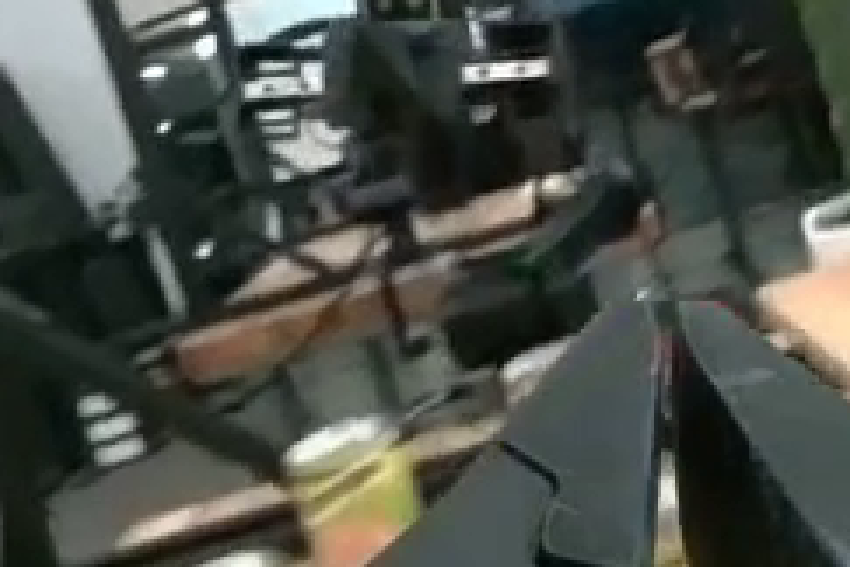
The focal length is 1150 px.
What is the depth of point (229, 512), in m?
0.836
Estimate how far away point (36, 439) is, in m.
0.767
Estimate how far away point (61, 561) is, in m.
0.773
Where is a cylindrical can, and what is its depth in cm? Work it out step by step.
Location: (351, 477)
Edge pixels: (302, 515), (415, 479)
Size in the image = √((415 − 302)² + (515 − 479)²) = 119 px
Actual size ≈ 6.4 cm
Depth = focal length × actual size ÷ size in the image = 1150 × 6.4 ÷ 119 = 61.8 cm
